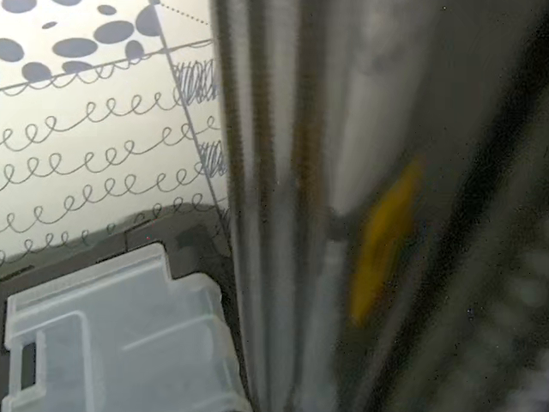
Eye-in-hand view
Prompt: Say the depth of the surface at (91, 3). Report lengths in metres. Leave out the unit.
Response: 0.306

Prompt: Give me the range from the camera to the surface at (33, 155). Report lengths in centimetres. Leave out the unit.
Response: 36.0

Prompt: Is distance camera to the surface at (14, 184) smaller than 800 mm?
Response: yes

